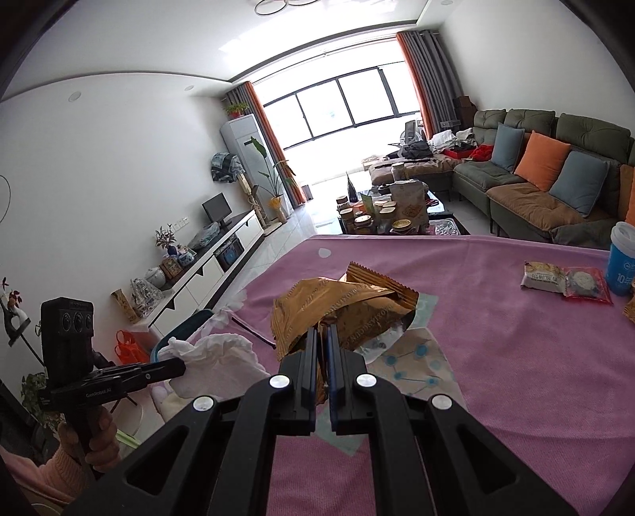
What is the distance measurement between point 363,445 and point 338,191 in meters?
3.87

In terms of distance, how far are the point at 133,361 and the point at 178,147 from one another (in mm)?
2245

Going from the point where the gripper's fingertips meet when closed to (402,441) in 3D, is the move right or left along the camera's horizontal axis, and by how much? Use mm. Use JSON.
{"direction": "right", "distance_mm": 20}

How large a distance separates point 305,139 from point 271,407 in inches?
201.23

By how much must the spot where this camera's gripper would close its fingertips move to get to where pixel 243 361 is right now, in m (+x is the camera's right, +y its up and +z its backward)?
(-0.074, -0.045, -0.084)

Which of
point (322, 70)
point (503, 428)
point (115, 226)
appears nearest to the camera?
point (503, 428)

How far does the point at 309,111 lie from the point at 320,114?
0.736 feet

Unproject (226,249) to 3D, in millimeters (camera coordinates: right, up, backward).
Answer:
(-909, 250, -2248)

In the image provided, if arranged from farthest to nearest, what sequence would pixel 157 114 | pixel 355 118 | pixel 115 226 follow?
pixel 355 118, pixel 157 114, pixel 115 226

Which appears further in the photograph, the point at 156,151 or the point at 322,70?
the point at 322,70

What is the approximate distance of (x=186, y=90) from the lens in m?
2.01

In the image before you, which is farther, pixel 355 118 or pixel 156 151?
pixel 355 118

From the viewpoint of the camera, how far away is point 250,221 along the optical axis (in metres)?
2.75

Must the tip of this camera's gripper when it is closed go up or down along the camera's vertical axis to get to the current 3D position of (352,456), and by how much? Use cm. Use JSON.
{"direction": "down", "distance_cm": 9.7}

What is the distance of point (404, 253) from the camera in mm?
337

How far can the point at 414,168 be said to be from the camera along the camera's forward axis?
6.338ft

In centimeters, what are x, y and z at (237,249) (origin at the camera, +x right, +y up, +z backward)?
(-85.1, 26.7, -239.4)

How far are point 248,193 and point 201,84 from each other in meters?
1.70

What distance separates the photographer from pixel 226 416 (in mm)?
66

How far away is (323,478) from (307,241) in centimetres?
42.3

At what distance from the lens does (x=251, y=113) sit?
114.64 inches

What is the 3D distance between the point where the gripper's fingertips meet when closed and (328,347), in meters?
0.03

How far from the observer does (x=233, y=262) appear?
2.30m

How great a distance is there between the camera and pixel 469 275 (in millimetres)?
251

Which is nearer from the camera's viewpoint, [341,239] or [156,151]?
[341,239]

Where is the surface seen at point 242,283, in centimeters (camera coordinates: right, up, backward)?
(-70.9, -7.7, -215.8)

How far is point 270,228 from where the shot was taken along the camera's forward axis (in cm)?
314.7
